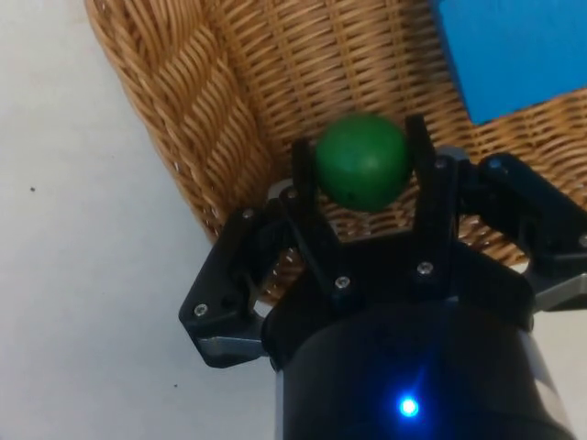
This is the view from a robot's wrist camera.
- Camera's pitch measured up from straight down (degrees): 35
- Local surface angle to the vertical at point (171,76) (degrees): 17
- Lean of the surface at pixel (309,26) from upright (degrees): 89
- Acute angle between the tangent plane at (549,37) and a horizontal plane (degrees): 1
